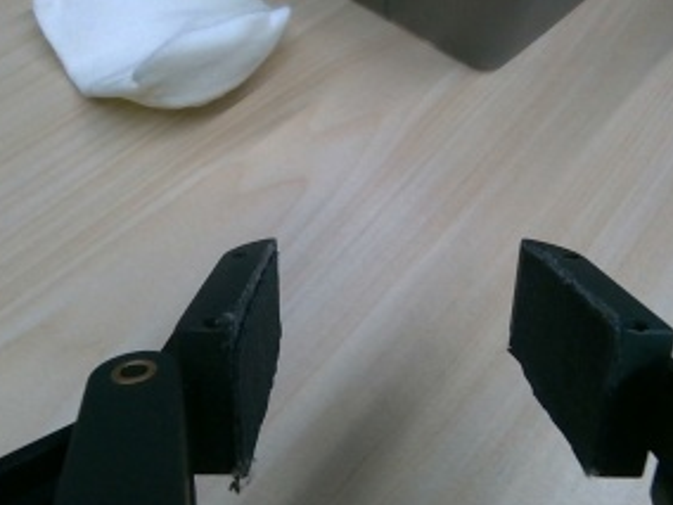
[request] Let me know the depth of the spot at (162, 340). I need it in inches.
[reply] ~5.9 inches
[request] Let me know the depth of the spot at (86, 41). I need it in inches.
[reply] ~8.0 inches
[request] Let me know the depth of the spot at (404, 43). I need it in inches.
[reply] ~8.5 inches
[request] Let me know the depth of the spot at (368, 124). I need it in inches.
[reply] ~7.6 inches
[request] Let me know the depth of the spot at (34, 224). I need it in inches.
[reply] ~6.7 inches
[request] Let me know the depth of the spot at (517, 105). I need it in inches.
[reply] ~7.9 inches
